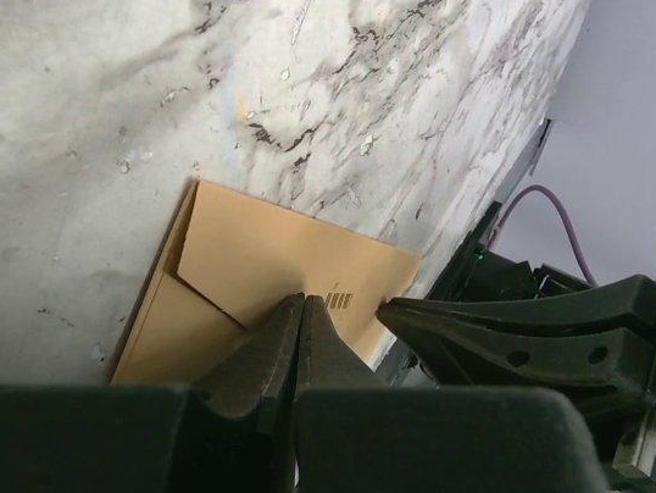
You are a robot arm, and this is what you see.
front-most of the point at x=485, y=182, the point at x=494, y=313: the point at x=494, y=313
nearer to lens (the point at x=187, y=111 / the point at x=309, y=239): the point at x=187, y=111
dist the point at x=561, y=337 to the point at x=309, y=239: 11 centimetres
